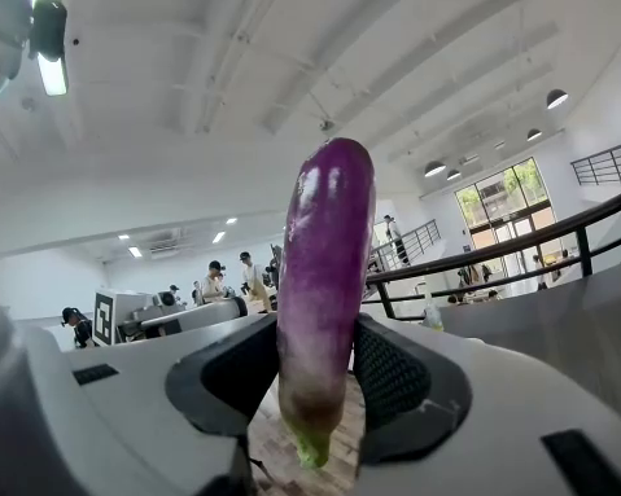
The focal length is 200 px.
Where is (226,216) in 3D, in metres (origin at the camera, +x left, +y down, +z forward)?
(1.147, -0.401, 2.525)

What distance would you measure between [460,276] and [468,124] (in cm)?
586.2

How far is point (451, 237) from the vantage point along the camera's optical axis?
699.7 cm

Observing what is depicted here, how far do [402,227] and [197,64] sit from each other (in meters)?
6.400

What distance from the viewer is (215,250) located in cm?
673.2

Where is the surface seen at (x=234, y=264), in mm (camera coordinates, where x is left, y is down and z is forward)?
(2765, 650, 6924)

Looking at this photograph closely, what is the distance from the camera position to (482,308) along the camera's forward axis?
0.846 meters

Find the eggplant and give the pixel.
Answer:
(322, 273)

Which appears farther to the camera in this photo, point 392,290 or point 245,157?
point 392,290

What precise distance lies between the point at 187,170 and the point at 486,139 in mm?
8337

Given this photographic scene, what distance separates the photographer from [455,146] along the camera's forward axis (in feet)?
17.668

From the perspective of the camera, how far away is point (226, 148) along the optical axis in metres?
2.617

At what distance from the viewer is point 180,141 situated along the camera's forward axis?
2.204m

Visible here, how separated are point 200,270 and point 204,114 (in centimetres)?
568.6

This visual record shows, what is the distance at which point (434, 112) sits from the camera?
3606 mm

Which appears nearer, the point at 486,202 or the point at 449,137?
the point at 449,137

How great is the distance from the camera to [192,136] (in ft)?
7.564

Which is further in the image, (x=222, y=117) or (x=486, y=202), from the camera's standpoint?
(x=486, y=202)
